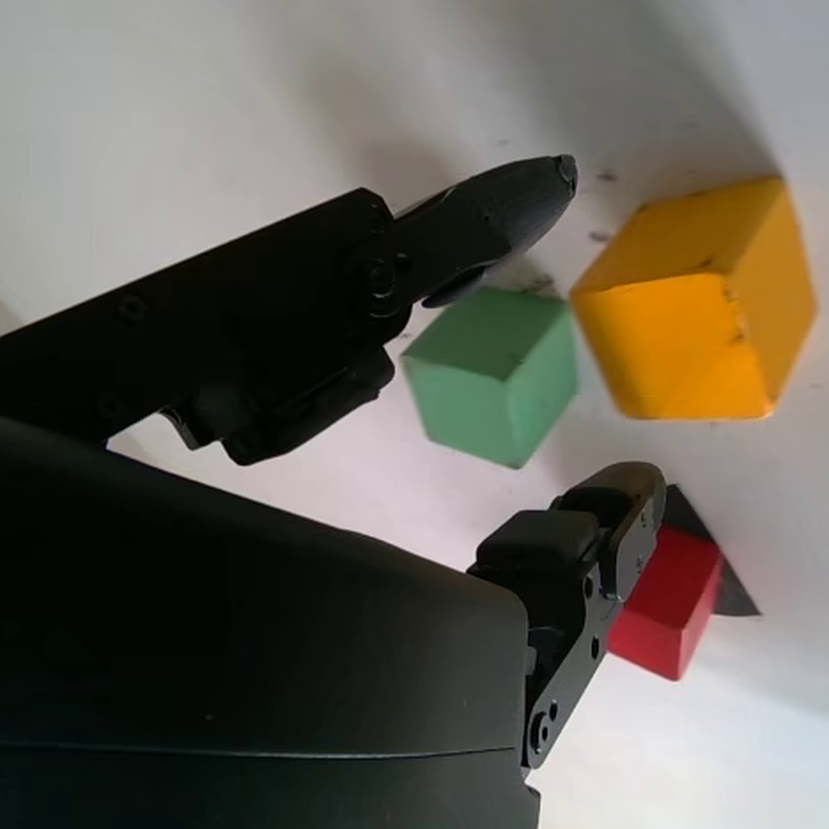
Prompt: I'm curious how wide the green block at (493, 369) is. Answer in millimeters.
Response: That'd be about 67 millimeters.

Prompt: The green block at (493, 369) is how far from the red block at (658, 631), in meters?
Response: Just about 0.134 meters.

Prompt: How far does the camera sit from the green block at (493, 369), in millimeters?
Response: Somewhere near 242 millimeters.

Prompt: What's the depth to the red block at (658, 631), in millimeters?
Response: About 288 millimeters.

